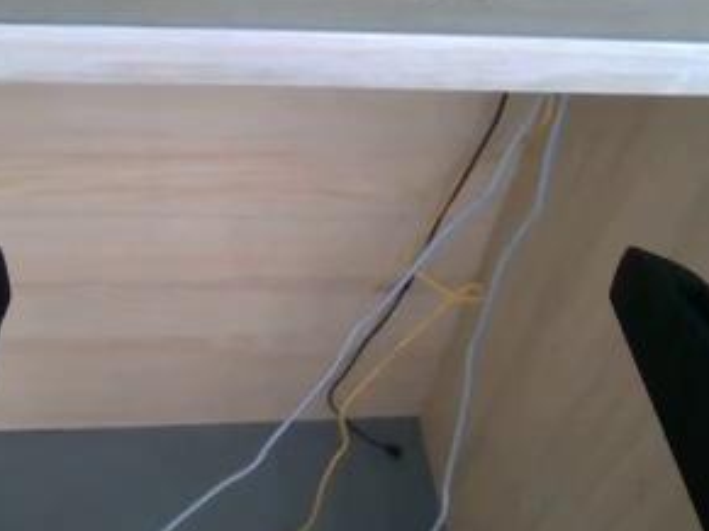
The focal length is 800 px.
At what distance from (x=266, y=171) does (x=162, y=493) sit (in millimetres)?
502

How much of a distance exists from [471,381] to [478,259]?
6.33 inches

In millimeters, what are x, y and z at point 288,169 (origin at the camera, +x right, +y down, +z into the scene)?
(-76, -101, 878)

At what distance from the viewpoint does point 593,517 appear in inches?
31.13

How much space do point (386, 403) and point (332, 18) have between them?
3.232 feet

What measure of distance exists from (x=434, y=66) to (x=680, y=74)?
0.271 feet

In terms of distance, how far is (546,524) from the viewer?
87.7 cm

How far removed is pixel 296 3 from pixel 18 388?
3.132ft

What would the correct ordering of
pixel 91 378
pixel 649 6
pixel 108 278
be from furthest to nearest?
1. pixel 91 378
2. pixel 108 278
3. pixel 649 6

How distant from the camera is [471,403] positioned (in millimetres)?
1048

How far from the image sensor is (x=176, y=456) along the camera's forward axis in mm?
1130

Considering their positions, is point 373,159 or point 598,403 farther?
point 373,159

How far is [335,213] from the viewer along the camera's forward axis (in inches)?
36.70

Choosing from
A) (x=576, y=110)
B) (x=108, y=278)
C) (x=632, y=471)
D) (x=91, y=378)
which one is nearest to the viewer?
(x=632, y=471)

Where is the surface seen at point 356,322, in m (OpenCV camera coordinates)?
(-0.003, 0.078, 1.074)

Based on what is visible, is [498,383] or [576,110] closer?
[576,110]

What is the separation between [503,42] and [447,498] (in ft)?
3.15

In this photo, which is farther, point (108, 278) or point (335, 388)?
point (335, 388)

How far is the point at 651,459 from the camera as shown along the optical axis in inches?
27.96

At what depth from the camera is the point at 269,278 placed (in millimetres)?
991

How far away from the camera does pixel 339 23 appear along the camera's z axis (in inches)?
9.88

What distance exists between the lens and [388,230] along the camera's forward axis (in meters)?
0.96

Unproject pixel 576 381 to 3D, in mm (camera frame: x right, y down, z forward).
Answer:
(210, 115, 817)
